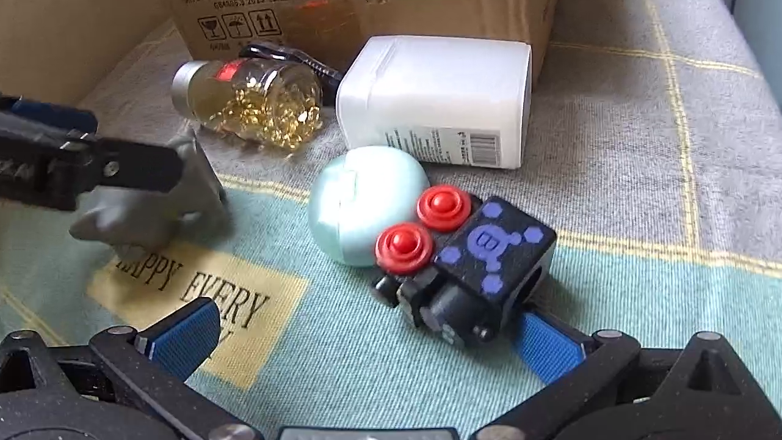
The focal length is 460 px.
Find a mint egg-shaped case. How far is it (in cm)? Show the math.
Pixel: (365, 202)
Edges: (320, 249), (405, 152)
Size in pixels = √((405 − 320)² + (249 − 152)²) = 129 px
Physical size ≈ 5.5 cm
Depth = focal length × physical size / size in pixels = 460 × 5.5 / 129 = 19.6 cm
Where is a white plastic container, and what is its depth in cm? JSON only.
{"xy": [438, 98], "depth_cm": 18.9}
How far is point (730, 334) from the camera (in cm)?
12.4
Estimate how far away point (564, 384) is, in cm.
7.0
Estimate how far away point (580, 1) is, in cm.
30.1
